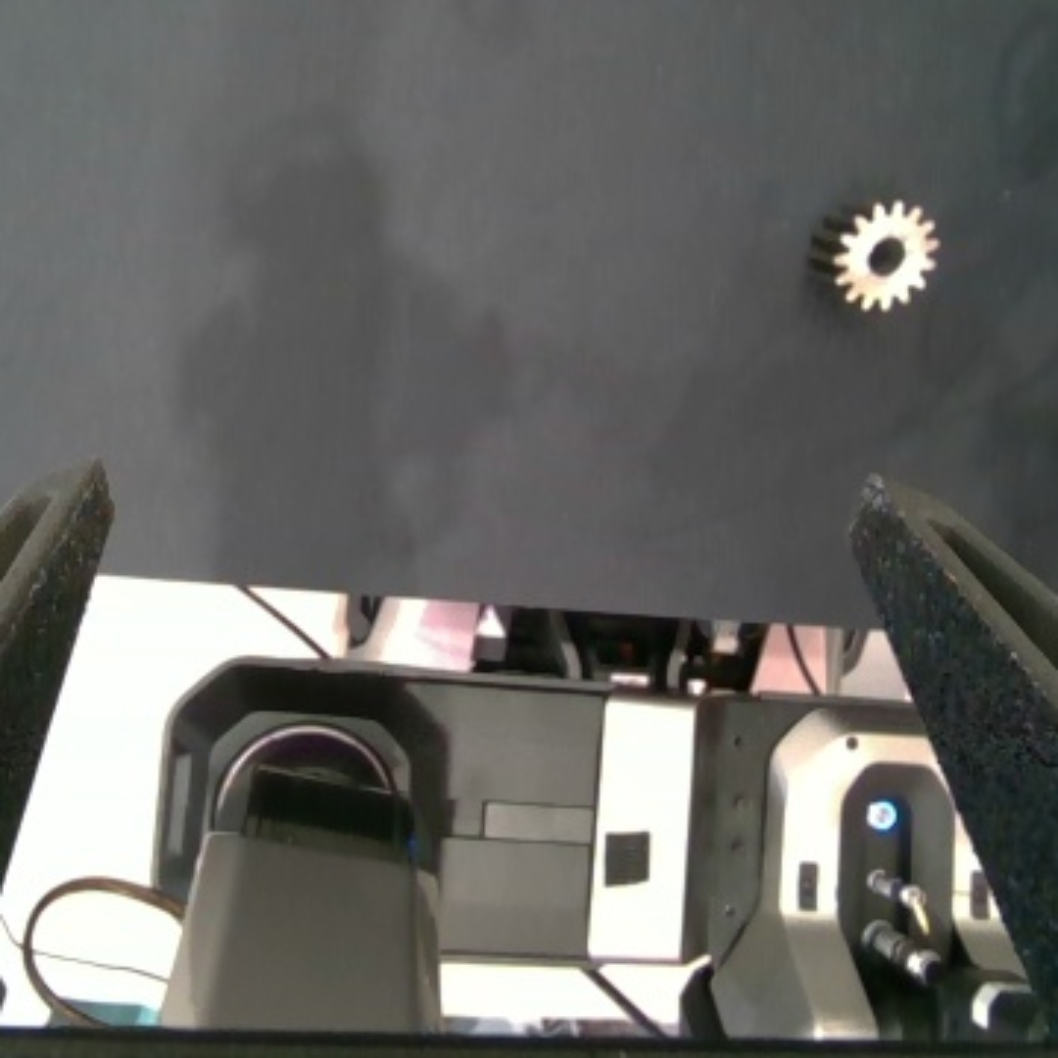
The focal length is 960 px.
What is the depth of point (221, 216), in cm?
37.7
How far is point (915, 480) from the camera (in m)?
0.437
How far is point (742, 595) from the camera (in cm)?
45.5
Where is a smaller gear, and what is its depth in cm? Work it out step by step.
Location: (877, 245)
Endpoints: (865, 211), (889, 310)
Size in pixels = sqrt((889 - 865)^2 + (310 - 211)^2) = 102 px
True size: about 4.1 cm
Depth = focal length * true size / size in pixels = 960 * 4.1 / 102 = 38.6 cm
